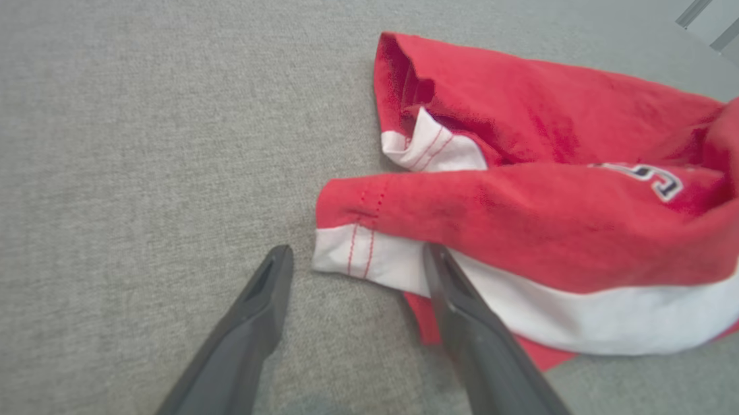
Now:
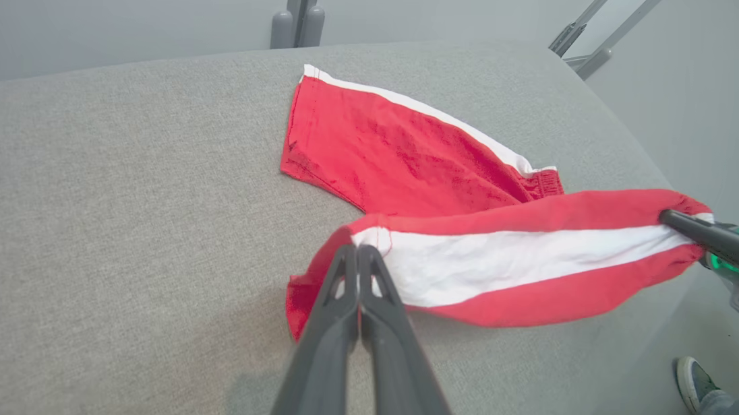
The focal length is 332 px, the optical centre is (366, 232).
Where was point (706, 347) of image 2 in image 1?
out of view
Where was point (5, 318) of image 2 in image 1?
out of view
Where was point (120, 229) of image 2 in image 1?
[11, 22]
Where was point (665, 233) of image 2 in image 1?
out of view
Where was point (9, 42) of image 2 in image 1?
out of view
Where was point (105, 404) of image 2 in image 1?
out of view
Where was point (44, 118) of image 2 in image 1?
out of view
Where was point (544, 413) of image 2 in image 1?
out of view
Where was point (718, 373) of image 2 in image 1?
out of view
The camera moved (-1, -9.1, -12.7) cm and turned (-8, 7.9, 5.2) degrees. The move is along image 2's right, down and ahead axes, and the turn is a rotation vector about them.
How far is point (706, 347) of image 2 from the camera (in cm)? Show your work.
In image 1: out of view, so can't triangulate
Depth ≈ 88.9 cm
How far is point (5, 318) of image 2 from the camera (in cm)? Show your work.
In image 1: out of view, so can't triangulate
Depth ≈ 18.3 cm
